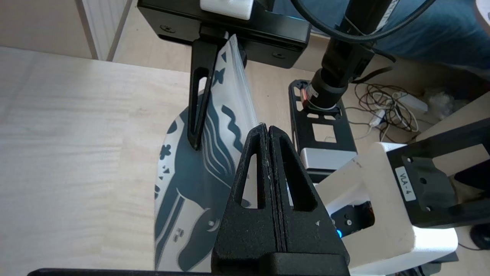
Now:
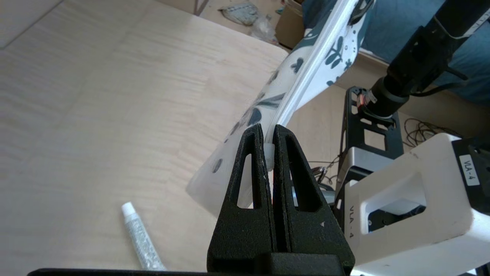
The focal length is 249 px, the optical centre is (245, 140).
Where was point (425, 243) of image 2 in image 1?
[380, 259]
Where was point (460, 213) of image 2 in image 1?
[404, 230]
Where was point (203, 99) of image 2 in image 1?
[121, 169]
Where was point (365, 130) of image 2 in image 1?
[313, 124]
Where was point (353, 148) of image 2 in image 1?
[304, 150]
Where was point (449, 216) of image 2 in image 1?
[396, 232]
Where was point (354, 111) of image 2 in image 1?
[300, 107]
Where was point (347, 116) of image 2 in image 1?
[293, 114]
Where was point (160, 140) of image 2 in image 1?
[75, 240]
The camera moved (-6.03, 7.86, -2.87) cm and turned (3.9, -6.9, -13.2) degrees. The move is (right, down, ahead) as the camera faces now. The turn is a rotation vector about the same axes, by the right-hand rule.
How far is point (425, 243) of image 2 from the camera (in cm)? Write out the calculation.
Same point in image 1: (380, 259)
Lens distortion: small
Without the rotation = (380, 259) rotated by (-3.9, 6.9, 13.2) degrees = (391, 325)
Parallax in y = 325 - 243 = 82 px
Pixels from centre = 325 - 140 = 185 px
Depth = (focal length · move down - pixels from centre · move ahead) / parallax = (249 · 7.86 - 185 · (-2.87)) / 82 = (1957.14 - (-530.95)) / 82 = 2488.09 / 82 = 30.3 cm
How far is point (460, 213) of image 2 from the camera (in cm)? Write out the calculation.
Same point in image 1: (404, 230)
Lens distortion: small
Without the rotation = (404, 230) rotated by (-3.9, 6.9, 13.2) degrees = (425, 301)
Parallax in y = 301 - 213 = 88 px
Pixels from centre = 301 - 140 = 161 px
Depth = (focal length · move down - pixels from centre · move ahead) / parallax = (249 · 7.86 - 161 · (-2.87)) / 88 = (1957.14 - (-462.07)) / 88 = 2419.21 / 88 = 27.5 cm
